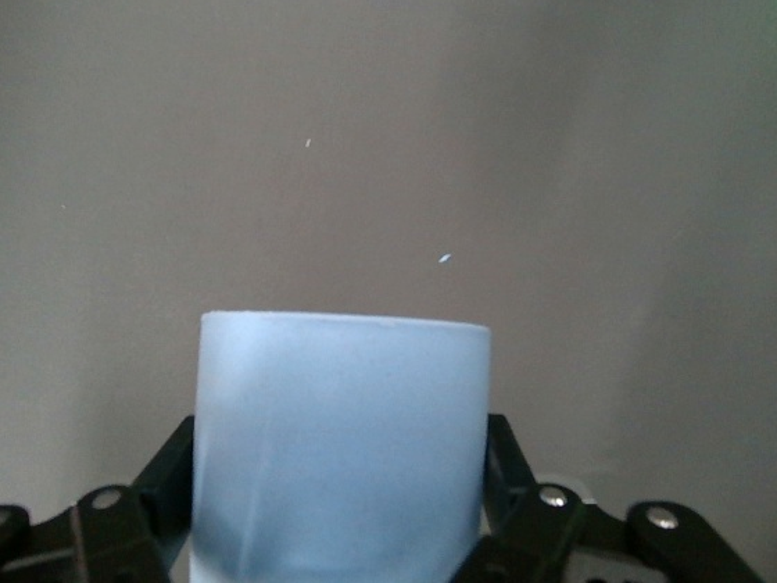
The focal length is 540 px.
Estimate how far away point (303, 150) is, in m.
0.453
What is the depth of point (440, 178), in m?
0.467
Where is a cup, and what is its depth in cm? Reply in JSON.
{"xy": [340, 431], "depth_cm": 10.4}
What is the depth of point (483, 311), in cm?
49.0
